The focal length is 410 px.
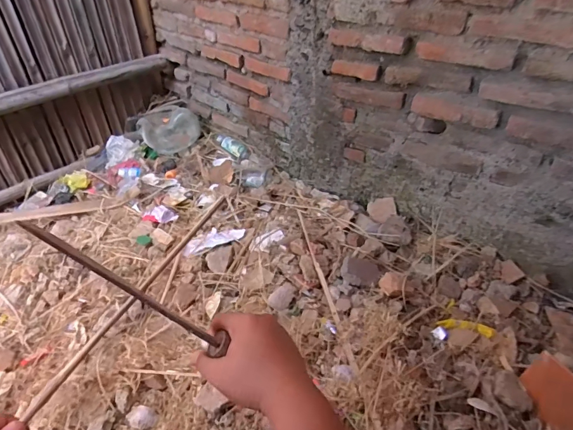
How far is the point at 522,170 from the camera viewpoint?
1038 millimetres

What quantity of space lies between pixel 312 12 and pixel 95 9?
2.706ft

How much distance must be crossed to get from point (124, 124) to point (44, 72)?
0.343m

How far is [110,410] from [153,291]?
32.2cm

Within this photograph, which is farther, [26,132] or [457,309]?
[26,132]

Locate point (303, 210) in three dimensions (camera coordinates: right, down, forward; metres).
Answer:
(0.054, -0.013, 1.314)

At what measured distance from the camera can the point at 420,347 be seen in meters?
0.923

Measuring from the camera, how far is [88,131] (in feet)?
5.104

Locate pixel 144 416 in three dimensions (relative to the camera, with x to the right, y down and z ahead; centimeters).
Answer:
(-28.8, 40.9, 82.9)

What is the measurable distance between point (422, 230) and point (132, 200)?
944mm

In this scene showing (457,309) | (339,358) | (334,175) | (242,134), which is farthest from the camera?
(242,134)

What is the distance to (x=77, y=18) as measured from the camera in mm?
1412

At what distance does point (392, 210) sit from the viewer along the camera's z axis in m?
1.270

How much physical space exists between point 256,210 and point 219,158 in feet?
1.078

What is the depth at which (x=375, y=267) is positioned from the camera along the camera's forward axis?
110.7 cm

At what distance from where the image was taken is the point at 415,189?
121.9 centimetres

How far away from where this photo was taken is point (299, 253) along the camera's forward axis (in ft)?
3.737

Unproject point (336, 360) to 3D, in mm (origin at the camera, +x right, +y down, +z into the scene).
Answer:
(109, 320, 904)

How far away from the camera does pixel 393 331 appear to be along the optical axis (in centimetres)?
89.9

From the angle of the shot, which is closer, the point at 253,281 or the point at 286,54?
the point at 253,281

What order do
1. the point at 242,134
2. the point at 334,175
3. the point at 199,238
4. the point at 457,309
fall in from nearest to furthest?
the point at 457,309, the point at 199,238, the point at 334,175, the point at 242,134

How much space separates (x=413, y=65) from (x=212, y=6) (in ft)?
2.394

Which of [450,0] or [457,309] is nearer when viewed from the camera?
[450,0]
